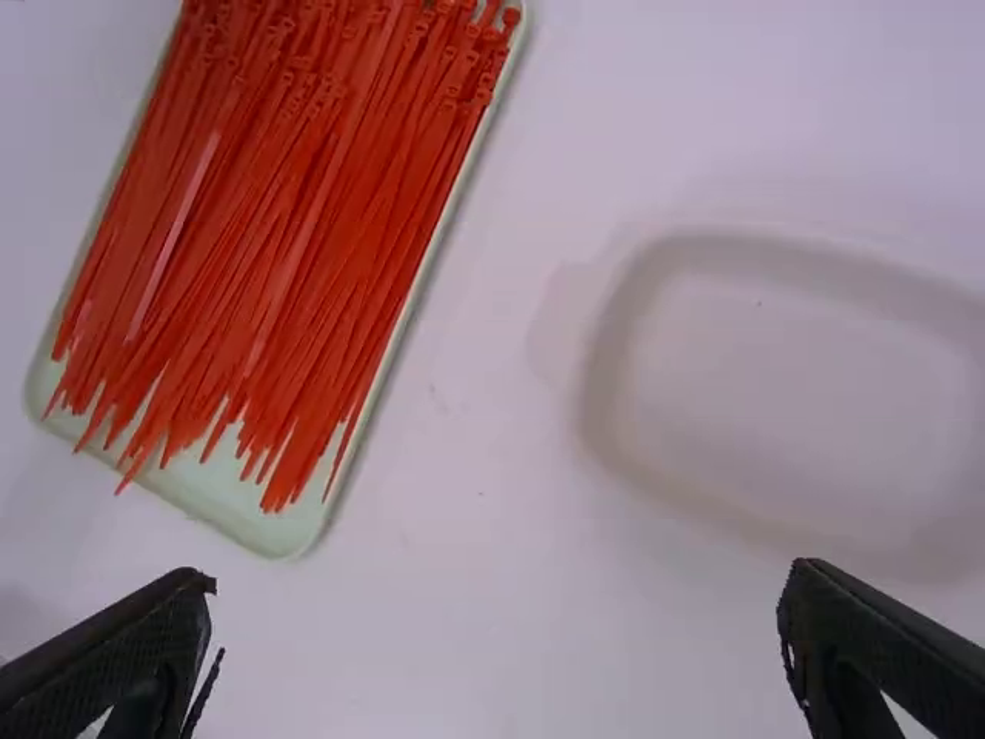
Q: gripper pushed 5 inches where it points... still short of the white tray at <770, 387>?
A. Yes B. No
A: A
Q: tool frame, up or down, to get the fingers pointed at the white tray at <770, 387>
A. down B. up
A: A
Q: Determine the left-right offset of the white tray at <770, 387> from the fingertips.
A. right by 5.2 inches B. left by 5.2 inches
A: A
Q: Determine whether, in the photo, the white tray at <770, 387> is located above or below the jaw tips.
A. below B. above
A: B
